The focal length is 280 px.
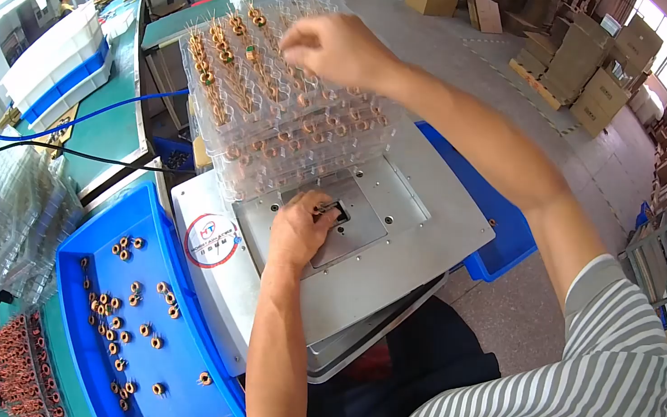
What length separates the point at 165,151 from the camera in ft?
4.560

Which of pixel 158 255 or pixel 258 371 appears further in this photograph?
pixel 158 255

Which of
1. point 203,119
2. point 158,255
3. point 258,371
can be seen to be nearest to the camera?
point 258,371

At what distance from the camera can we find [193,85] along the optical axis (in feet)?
1.074

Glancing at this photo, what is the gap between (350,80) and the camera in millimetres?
245

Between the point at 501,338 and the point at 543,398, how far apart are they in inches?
43.02

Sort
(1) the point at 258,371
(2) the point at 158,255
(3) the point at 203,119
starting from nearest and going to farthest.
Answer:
(1) the point at 258,371, (3) the point at 203,119, (2) the point at 158,255

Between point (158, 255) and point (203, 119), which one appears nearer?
point (203, 119)

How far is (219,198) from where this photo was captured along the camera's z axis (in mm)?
454

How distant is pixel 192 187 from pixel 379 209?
0.335m

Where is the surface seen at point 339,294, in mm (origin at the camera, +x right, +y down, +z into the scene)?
(8, 125, 392)

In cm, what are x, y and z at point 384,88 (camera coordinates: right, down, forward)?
(4.6, -11.5, 24.3)

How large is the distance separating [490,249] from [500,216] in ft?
0.296

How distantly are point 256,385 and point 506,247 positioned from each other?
2.038ft

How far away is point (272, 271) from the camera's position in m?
0.355

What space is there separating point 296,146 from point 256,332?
26.1 cm

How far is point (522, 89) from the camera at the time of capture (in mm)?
1804

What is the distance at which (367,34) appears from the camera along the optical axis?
231 mm

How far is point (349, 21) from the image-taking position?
222mm

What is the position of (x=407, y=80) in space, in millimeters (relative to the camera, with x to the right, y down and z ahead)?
(67, -121, 234)

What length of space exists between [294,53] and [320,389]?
61.0 centimetres

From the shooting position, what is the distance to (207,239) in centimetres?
41.6

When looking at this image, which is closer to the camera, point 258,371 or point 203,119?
point 258,371
